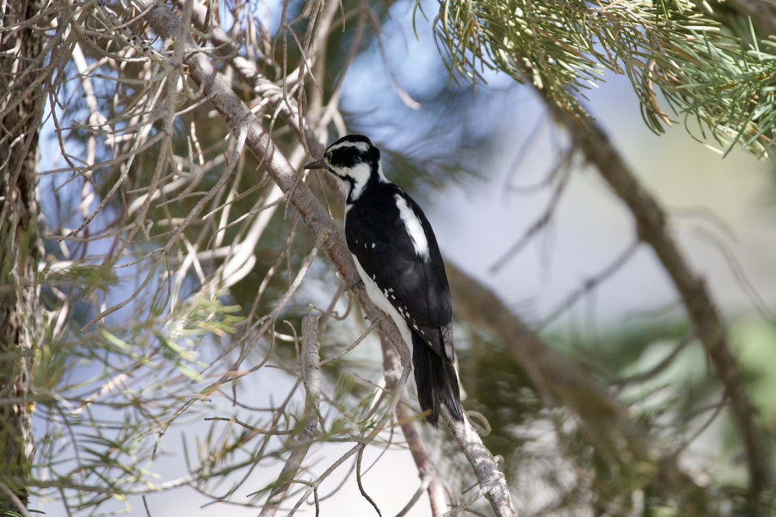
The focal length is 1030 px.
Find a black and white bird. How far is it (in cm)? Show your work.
Position in the image: (399, 267)
Endpoints: (348, 135), (458, 419)
Size in the image = √((458 - 348)² + (419 - 135)²) = 305 px
True size ≈ 19.5 cm
Depth = focal length × true size / size in the image = 1030 × 19.5 / 305 = 65.9 cm
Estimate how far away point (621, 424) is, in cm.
78.8
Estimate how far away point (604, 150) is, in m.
0.800
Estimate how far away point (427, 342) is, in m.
0.616
